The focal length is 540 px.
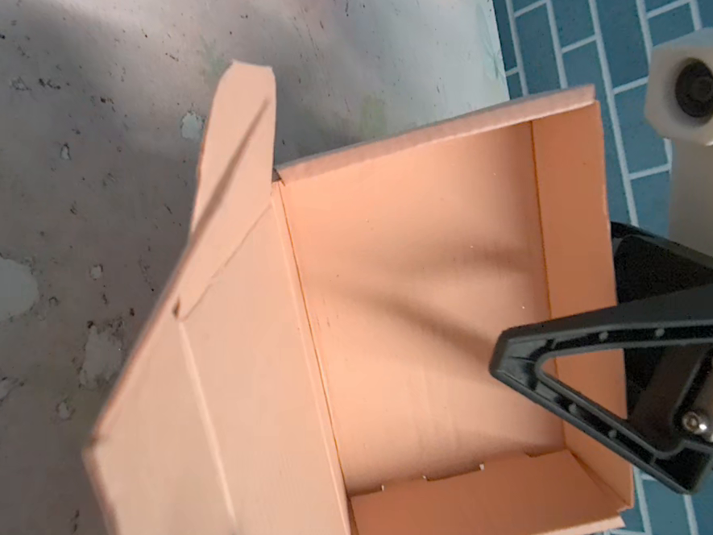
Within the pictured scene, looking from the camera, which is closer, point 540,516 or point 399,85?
point 540,516

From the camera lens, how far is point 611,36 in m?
0.718

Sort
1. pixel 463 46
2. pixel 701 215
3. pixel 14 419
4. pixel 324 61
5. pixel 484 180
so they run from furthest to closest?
pixel 463 46, pixel 324 61, pixel 701 215, pixel 484 180, pixel 14 419

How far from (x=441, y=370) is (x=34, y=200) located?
172 mm

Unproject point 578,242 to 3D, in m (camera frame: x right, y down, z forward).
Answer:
(0.077, -0.008, 0.224)

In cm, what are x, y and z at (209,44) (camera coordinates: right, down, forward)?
(-6.4, -8.8, 22.4)

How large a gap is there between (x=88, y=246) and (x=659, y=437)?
0.199 meters

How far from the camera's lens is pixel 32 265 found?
138 millimetres

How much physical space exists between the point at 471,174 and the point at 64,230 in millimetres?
149

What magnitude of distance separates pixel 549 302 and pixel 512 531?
86 millimetres

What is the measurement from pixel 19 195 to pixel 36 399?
0.178 feet

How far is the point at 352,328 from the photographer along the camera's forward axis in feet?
0.749

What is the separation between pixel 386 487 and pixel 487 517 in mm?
41

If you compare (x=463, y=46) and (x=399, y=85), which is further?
(x=463, y=46)

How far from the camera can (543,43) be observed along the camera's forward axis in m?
0.749

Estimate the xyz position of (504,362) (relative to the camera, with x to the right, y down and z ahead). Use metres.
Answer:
(0.047, 0.030, 0.197)

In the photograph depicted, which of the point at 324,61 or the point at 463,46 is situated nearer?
the point at 324,61

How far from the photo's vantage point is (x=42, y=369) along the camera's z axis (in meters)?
0.136

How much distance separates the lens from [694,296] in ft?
0.664

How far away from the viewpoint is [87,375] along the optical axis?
0.149 meters

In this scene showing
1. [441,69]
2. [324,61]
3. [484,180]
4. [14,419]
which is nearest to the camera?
[14,419]

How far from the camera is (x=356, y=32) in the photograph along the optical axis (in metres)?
0.355

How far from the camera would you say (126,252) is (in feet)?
0.554
